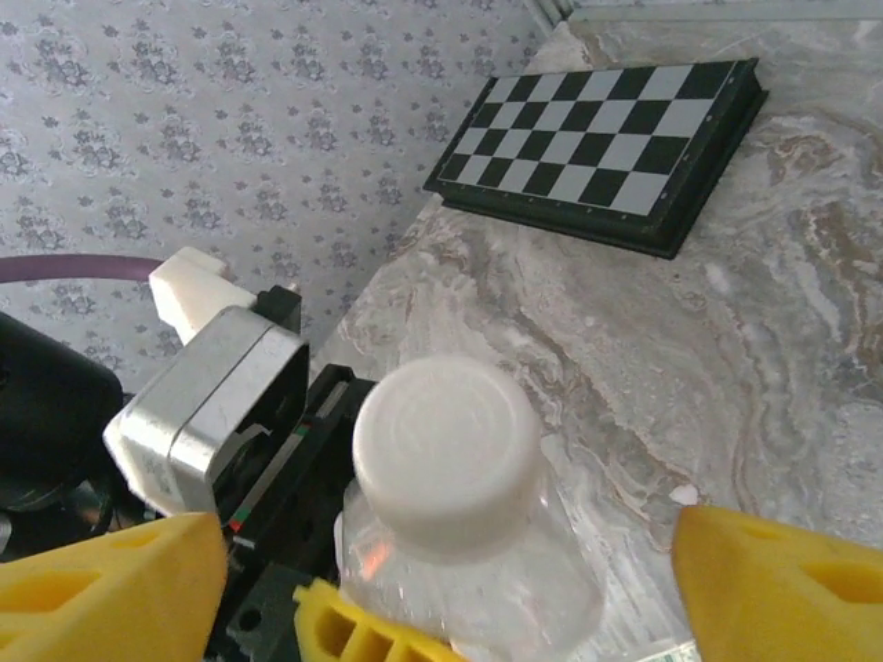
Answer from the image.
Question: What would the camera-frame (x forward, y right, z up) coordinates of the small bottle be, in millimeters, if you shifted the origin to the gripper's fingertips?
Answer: (0, 2, -2)

